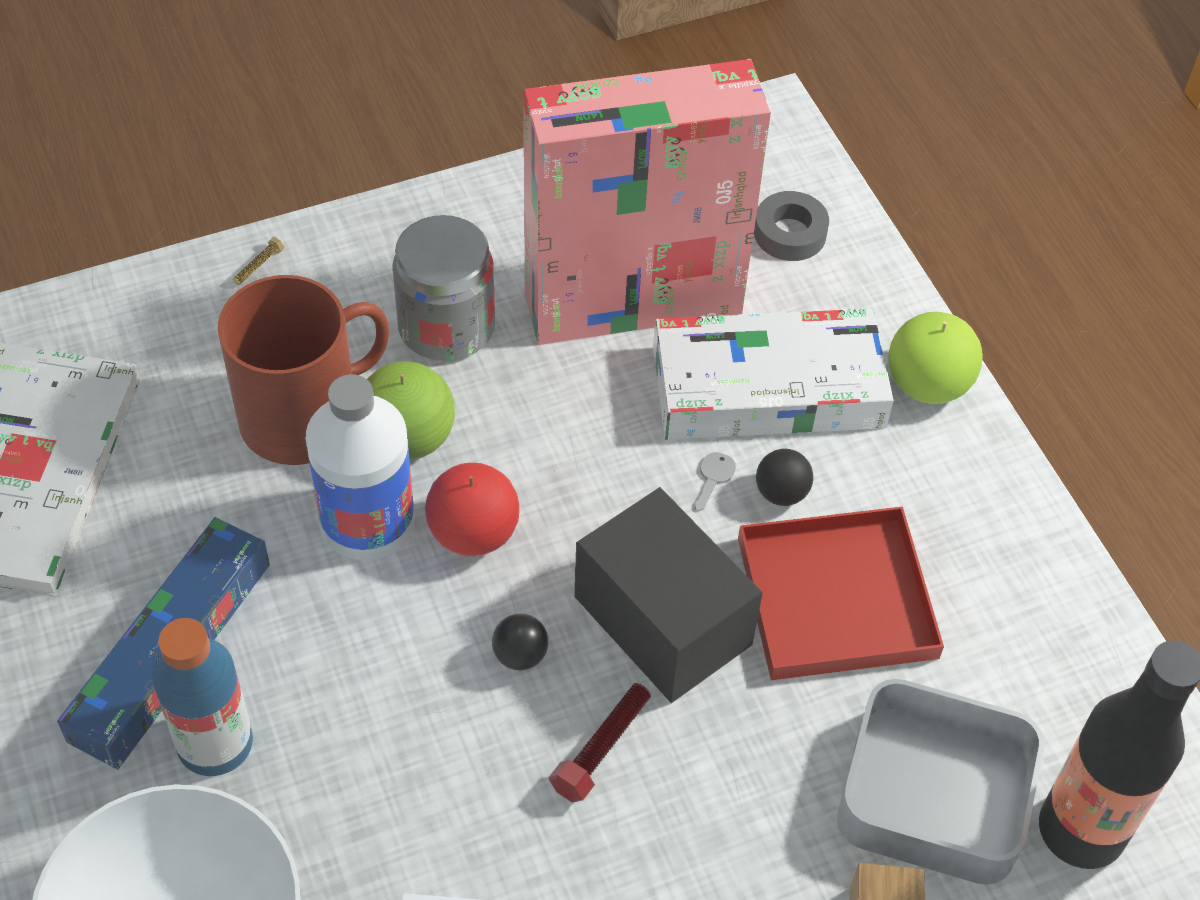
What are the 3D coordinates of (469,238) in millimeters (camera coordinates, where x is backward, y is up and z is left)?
(-1444, 161, 99)

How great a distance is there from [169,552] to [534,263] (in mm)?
347

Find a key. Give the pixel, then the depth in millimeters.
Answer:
[714, 475], 1436 millimeters

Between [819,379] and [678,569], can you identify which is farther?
[819,379]

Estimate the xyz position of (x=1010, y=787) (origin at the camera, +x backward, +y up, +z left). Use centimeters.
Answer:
(-129.6, -23.0, -28.0)

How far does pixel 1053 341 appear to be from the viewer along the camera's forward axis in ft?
8.442

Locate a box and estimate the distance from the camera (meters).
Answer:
[771, 374], 1.450 meters

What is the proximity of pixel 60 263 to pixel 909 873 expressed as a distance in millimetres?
1753

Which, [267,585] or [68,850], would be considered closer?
[68,850]

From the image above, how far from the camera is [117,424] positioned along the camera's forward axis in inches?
56.82

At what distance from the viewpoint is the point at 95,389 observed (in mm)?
1447

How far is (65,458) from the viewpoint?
141.0 cm

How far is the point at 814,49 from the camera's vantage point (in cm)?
288.5

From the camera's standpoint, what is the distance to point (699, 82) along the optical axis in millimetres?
1359

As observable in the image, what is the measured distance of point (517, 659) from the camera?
1.314m

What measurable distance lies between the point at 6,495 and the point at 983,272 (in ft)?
5.265

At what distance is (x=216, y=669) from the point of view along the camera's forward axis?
3.952 feet

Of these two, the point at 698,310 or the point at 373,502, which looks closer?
the point at 373,502

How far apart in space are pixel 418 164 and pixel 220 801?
162.9cm
